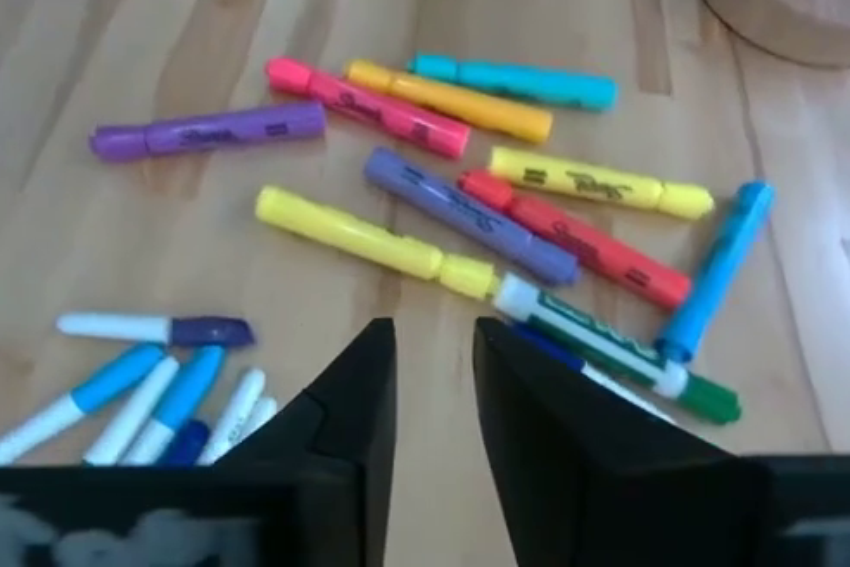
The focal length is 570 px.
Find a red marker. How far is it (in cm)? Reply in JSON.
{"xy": [645, 275], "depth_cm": 27.4}
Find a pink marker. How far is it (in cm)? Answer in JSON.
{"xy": [415, 125], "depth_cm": 30.6}
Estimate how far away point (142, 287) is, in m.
0.266
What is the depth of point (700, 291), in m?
0.272
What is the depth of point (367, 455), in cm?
6.1
